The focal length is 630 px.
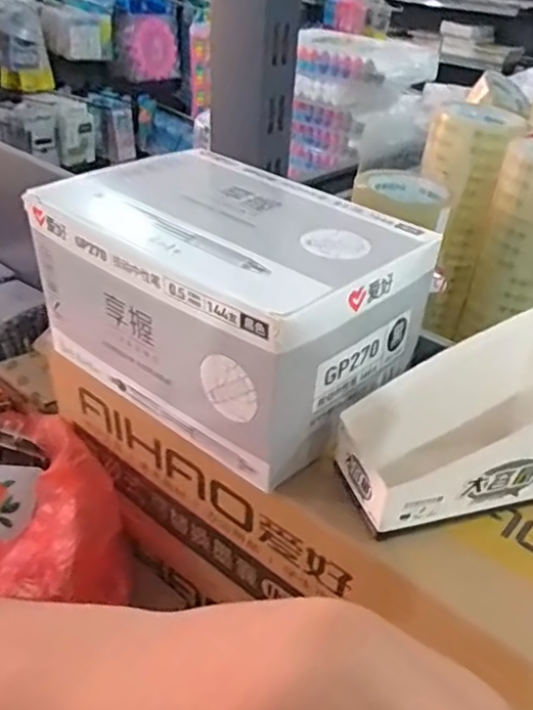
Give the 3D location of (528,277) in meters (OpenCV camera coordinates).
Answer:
(0.242, -0.070, 0.584)

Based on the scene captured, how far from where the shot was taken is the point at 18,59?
72.77 inches

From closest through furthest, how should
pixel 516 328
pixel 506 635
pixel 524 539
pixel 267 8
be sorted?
pixel 506 635 < pixel 524 539 < pixel 516 328 < pixel 267 8

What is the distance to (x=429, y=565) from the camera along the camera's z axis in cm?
32.8

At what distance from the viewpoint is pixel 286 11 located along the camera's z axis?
19.97 inches

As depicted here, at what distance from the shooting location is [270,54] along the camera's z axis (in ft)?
1.69

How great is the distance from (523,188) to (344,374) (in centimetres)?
29.5

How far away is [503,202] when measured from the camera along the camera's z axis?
1.885 feet

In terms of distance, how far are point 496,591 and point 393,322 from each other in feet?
0.55

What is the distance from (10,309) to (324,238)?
512 mm

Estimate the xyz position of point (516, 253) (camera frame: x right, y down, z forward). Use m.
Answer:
(0.228, -0.092, 0.578)

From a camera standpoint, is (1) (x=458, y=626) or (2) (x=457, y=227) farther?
(2) (x=457, y=227)

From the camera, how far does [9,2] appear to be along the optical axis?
1796 millimetres

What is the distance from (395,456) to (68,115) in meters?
1.77

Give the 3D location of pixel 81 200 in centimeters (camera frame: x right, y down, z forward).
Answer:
(-11.1, -9.2, 39.7)

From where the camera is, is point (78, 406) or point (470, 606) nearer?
point (470, 606)

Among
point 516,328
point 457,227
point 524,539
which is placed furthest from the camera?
point 457,227

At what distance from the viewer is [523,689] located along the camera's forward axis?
27.8 cm

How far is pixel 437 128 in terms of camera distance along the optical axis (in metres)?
0.67

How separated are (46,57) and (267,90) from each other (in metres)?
1.65

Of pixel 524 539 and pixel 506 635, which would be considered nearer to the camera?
pixel 506 635

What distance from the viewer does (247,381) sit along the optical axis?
33.8 cm
